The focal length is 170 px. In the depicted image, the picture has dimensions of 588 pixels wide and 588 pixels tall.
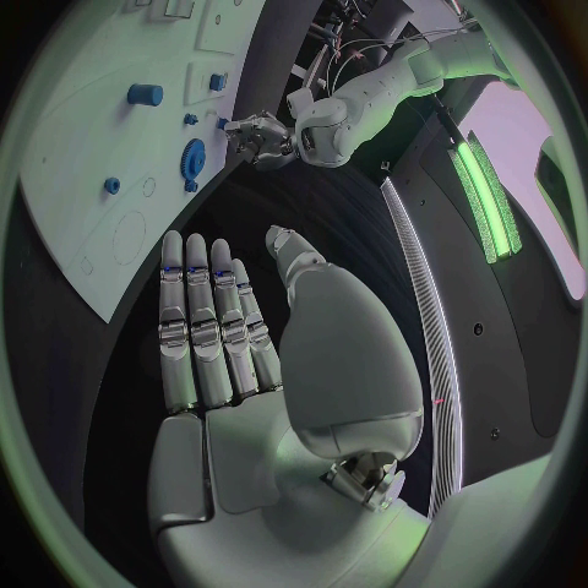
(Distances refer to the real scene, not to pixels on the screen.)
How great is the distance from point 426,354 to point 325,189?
1.38 meters

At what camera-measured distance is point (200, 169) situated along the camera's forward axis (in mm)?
239

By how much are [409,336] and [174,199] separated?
132.4 centimetres

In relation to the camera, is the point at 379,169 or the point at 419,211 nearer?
the point at 419,211

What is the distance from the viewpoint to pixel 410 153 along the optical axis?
2251 millimetres

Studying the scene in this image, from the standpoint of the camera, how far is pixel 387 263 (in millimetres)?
1265

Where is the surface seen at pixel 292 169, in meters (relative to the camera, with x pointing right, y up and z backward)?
(0.024, 0.809, -1.200)

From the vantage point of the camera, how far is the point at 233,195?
2.396 feet

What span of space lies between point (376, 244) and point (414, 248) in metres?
0.75

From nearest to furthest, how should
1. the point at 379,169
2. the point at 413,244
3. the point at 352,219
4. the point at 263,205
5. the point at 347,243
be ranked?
the point at 263,205
the point at 347,243
the point at 352,219
the point at 413,244
the point at 379,169

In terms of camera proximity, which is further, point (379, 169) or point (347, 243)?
point (379, 169)

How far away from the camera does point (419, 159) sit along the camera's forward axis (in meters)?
1.97

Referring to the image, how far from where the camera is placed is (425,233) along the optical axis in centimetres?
153.7

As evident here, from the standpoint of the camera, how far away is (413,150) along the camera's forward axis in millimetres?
2199

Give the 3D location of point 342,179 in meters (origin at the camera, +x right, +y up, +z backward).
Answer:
(0.644, 1.117, -1.771)

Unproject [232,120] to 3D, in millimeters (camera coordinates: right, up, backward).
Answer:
(-134, 327, -294)

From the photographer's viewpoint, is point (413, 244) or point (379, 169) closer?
point (413, 244)

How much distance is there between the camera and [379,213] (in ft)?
6.24

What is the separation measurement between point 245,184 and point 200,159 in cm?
67.1

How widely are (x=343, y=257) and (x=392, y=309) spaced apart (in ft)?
1.47

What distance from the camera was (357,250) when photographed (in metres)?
1.08

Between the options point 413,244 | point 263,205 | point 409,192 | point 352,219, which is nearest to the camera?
point 263,205

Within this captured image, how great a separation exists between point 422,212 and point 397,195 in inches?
33.48
